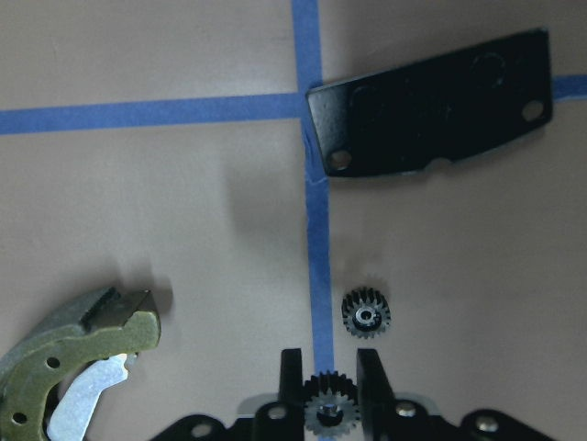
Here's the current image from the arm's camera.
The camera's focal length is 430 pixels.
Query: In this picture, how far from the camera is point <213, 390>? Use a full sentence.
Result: Looking through the camera, point <213, 390> is about 221 millimeters away.
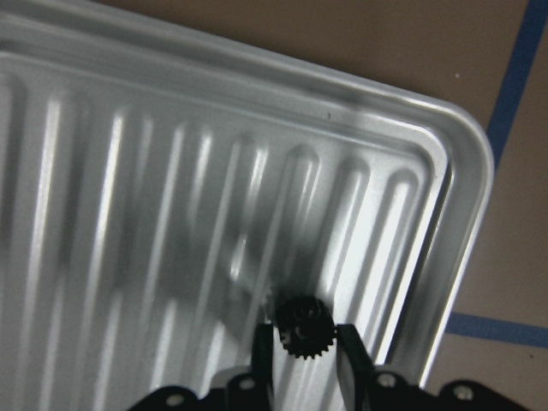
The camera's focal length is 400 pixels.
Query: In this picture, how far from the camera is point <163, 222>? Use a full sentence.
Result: Looking through the camera, point <163, 222> is about 145 millimeters away.
